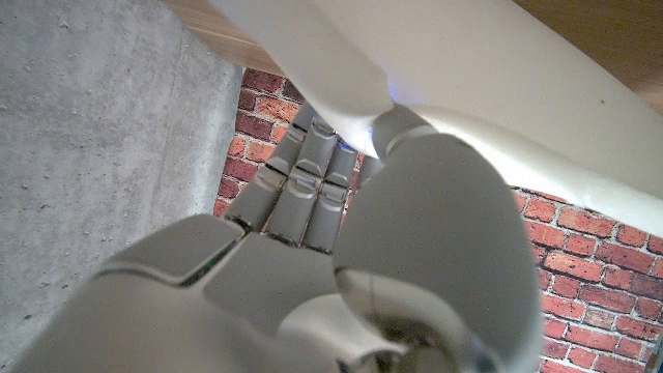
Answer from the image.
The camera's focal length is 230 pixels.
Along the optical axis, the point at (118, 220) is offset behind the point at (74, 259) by 7.4 cm.
